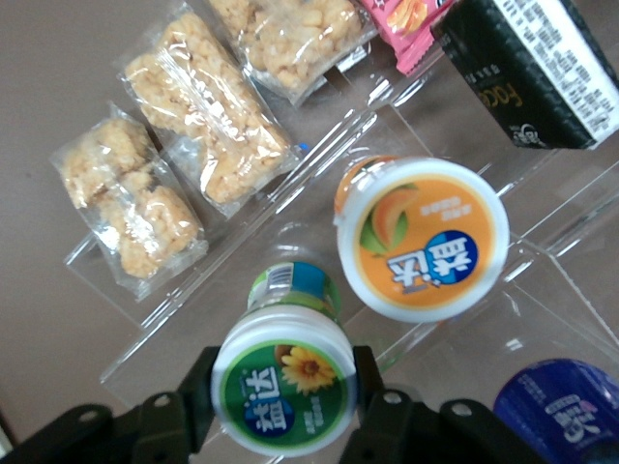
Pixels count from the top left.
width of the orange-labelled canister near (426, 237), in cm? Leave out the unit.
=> 5.6
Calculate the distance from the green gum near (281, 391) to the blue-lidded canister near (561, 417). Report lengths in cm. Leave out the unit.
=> 9.7
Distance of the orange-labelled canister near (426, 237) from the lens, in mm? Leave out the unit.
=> 120
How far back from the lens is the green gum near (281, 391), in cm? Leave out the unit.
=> 12.9
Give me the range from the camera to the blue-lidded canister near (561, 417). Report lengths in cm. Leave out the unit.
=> 12.7
